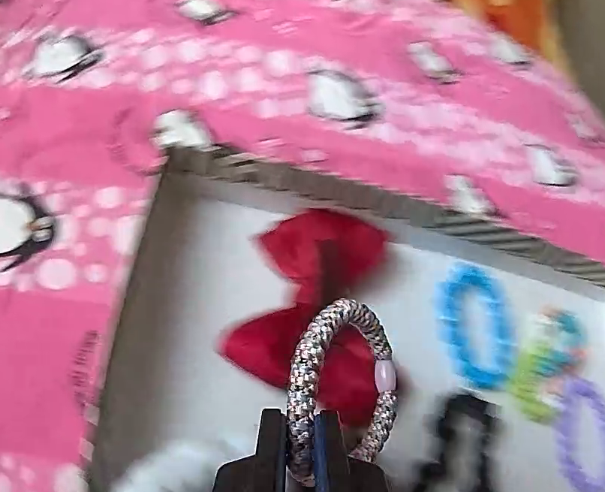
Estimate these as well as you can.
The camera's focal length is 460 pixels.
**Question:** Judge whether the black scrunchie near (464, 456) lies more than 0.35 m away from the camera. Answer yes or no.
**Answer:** No.

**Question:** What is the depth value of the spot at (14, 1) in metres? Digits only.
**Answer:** 0.285

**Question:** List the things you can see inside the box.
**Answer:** Red bow, speckled hair tie, blue, black, purple and multicolored bands, fluffy white item

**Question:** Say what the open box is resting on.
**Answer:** The open box is on a pink cloth with a penguin pattern.

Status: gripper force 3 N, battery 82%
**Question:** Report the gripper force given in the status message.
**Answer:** The gripper force is 3 N.

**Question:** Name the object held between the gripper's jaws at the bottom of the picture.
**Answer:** It is a speckled, braided hair tie with a small pale pink bead.

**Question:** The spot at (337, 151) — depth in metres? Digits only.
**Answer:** 0.292

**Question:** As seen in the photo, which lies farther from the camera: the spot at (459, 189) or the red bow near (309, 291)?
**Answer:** spot at (459, 189)

